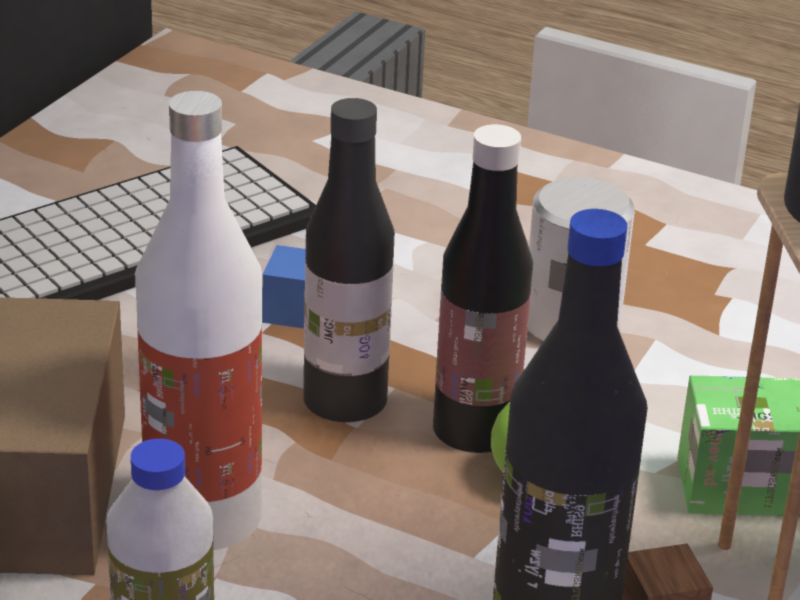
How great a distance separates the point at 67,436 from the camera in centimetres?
117.9

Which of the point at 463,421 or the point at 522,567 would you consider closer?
the point at 522,567

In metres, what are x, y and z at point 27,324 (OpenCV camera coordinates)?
(-0.244, 0.016, 1.278)

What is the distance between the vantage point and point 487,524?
4.189ft

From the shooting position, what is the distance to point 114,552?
43.33 inches

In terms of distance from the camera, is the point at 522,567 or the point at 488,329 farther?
the point at 488,329

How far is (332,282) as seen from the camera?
4.272 feet

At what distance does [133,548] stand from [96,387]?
16.5 cm

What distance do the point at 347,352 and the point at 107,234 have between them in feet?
0.95

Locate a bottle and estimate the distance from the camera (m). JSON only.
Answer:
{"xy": [203, 327], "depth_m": 1.150}

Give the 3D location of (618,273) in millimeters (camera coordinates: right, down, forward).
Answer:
(115, -14, 1024)

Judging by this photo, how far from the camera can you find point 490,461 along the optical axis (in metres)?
1.33

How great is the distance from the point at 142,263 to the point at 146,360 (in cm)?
6.2

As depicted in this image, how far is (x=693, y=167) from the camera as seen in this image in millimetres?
2799

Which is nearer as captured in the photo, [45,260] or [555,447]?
[555,447]

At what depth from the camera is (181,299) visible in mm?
1141

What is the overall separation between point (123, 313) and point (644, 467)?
1.350 ft

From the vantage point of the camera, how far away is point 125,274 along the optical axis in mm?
1486
